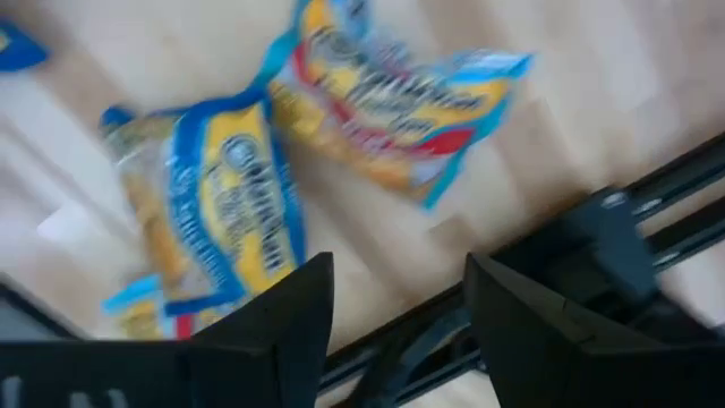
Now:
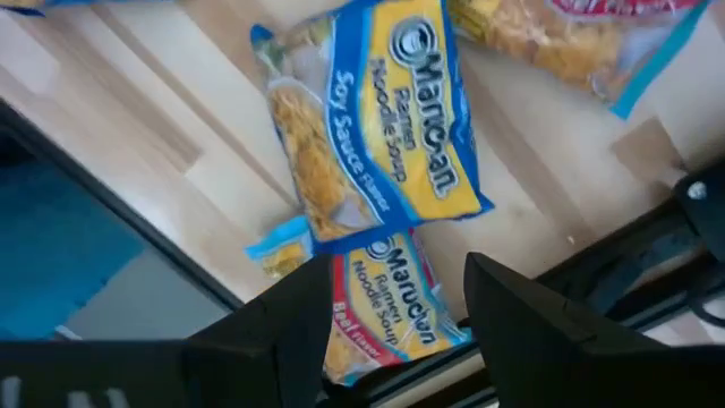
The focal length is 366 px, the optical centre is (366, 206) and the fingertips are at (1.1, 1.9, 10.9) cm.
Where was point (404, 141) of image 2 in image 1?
[239, 227]
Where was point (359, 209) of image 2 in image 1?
[199, 279]
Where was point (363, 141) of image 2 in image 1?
[203, 224]
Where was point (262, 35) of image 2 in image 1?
[116, 119]
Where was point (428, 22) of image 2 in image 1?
[254, 140]
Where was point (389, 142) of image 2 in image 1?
[225, 227]
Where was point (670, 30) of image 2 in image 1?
[444, 165]
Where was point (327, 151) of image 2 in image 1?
[172, 229]
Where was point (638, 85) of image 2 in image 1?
[434, 194]
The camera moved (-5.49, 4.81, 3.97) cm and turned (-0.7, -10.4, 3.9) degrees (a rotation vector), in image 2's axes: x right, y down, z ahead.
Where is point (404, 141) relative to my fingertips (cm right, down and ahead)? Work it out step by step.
In image 1: (239, 227)
Lens distortion: small
Corrected for the turn = (239, 227) rotated by (0.7, 10.4, -3.9) degrees = (311, 228)
Shift in x = 311 - 404 = -93 px
Pixels from centre = 311 - 366 = -55 px
Depth = (focal length * move right - pixels from centre * move ahead) / shift = (366 * (-5.49) - (-55) * 3.97) / (-93) = (-2009.34 - (-218.35)) / (-93) = -1790.99 / (-93) = 19.3 cm
Right of the camera = (x - centre x) * depth / focal length = (404 - 366) * 19.3 / 366 = 2.0 cm
Down from the camera = (y - centre y) * depth / focal length = (141 - 206) * 19.3 / 366 = -3.4 cm
Offset = (right, down, depth) - fingertips = (2.0, -3.4, 19.3) - (1.1, 1.9, 10.9) = (0.9, -5.3, 8.4) cm
If I closed now, would that point be between the fingertips? no
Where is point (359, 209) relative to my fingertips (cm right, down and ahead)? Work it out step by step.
In image 1: (199, 279)
Lens distortion: small
Corrected for the turn = (199, 279) rotated by (0.7, 10.4, -3.9) degrees = (279, 278)
Shift in x = 279 - 359 = -80 px
Pixels from centre = 279 - 366 = -87 px
Depth = (focal length * move right - pixels from centre * move ahead) / shift = (366 * (-5.49) - (-87) * 3.97) / (-80) = (-2009.34 - (-345.39)) / (-80) = -1663.95 / (-80) = 20.8 cm
Right of the camera = (x - centre x) * depth / focal length = (359 - 366) * 20.8 / 366 = -0.4 cm
Down from the camera = (y - centre y) * depth / focal length = (209 - 206) * 20.8 / 366 = 0.2 cm
Offset = (right, down, depth) - fingertips = (-0.4, 0.2, 20.8) - (1.1, 1.9, 10.9) = (-1.5, -1.7, 9.9) cm
If I closed now, would that point be between the fingertips? no
